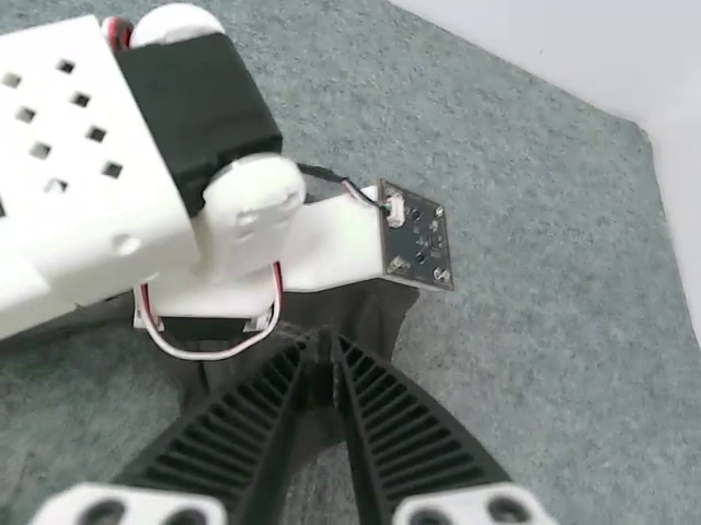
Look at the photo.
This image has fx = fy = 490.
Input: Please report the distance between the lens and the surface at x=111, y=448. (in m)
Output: 0.251 m.
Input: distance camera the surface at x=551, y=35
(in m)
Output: 0.545 m.
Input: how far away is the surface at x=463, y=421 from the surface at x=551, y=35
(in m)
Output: 0.434 m.
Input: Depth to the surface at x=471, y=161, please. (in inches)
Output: 18.0 in.
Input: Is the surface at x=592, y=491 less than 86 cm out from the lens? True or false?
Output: True.
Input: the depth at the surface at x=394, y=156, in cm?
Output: 41.7 cm.
